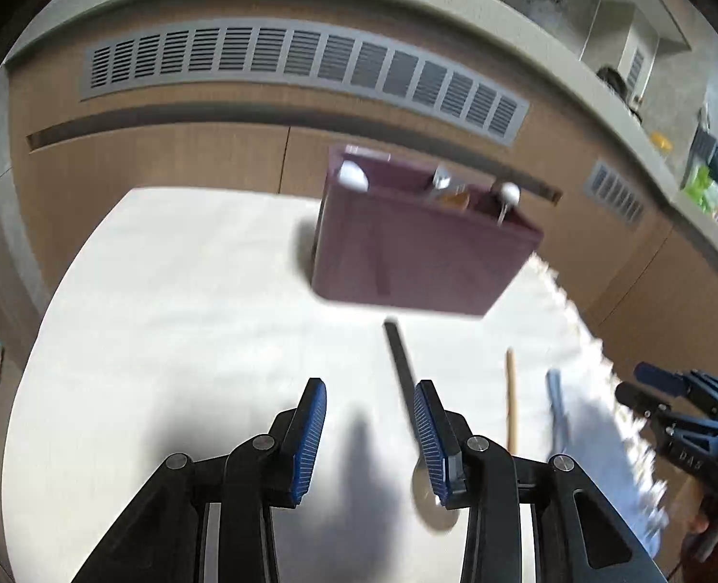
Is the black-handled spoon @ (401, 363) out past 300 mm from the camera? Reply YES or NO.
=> NO
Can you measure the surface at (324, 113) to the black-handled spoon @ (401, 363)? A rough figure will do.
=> approximately 285 mm
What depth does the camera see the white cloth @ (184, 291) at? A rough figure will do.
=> approximately 209 mm
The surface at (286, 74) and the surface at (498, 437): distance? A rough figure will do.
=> approximately 401 mm
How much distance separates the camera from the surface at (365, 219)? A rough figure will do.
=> approximately 191 mm
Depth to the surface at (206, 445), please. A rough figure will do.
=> approximately 136 mm
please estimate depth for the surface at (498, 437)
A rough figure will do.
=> approximately 184 mm
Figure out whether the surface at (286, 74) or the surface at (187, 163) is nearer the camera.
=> the surface at (286, 74)
